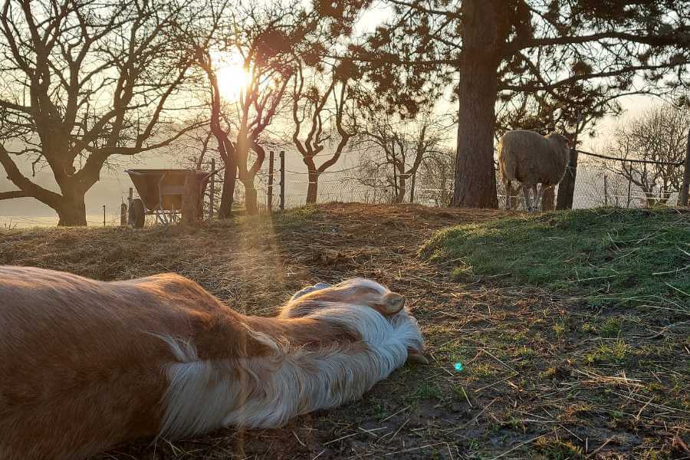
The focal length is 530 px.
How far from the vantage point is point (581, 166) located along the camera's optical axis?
60.4 ft

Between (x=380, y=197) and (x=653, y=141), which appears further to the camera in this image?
(x=653, y=141)

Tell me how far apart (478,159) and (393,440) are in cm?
833

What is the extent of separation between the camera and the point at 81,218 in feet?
57.5

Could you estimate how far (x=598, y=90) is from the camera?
1129 cm

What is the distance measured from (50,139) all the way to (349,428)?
52.1ft

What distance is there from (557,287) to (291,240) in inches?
116

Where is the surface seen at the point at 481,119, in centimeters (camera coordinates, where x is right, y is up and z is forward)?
(246, 198, 961)

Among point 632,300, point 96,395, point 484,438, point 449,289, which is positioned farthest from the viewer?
point 449,289

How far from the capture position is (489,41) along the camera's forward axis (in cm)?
925

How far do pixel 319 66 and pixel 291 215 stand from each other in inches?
199

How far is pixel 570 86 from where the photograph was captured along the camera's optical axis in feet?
36.8

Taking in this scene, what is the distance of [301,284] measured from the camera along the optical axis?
407 centimetres

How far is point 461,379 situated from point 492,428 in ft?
1.34

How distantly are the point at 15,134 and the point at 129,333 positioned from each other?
52.0 feet

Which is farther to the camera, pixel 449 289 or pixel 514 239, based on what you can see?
pixel 514 239

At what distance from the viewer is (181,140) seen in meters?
23.0

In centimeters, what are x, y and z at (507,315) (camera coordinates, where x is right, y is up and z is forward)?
(99, -52, 325)

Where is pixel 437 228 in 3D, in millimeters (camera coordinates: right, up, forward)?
(1115, 23, 6453)

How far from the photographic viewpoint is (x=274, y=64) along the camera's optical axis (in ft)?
45.1

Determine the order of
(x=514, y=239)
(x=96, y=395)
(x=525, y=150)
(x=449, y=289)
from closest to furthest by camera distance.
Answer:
(x=96, y=395) < (x=449, y=289) < (x=514, y=239) < (x=525, y=150)

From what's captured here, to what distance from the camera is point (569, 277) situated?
3.82 meters

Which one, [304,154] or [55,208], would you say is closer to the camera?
[55,208]
